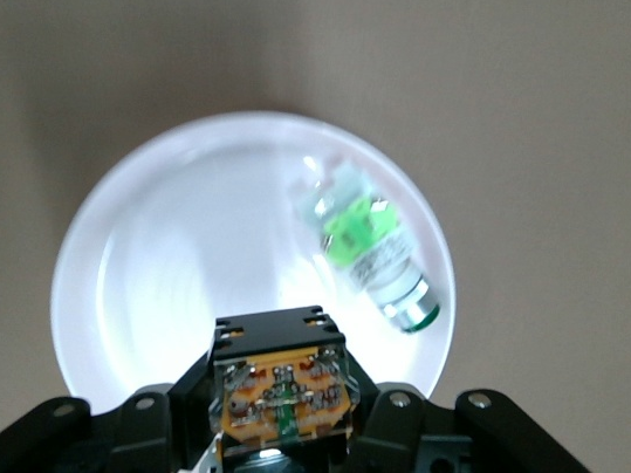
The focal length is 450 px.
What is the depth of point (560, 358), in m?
0.243
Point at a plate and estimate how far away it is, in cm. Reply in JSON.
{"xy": [187, 238], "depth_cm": 20.7}
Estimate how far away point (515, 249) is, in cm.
23.2
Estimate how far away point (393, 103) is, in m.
0.216
